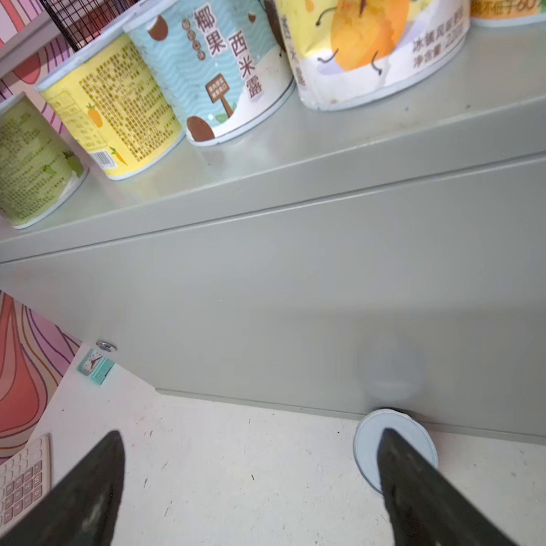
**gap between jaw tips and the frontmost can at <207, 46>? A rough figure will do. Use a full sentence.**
The distance separating the frontmost can at <207, 46> from the fingertips is 158 mm.

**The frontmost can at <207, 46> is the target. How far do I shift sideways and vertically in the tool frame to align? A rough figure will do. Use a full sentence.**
It's 16 mm to the left and 111 mm up in the gripper's frame.

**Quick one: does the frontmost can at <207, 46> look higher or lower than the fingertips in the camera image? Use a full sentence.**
The frontmost can at <207, 46> is higher in the camera image.

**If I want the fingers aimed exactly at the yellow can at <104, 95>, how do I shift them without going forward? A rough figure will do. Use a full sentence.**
To aim the arm at the yellow can at <104, 95>, jog it 77 mm to the left and 93 mm up.

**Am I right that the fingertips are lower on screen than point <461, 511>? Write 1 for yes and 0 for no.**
0.

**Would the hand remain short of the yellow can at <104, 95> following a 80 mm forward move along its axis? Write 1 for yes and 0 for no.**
1

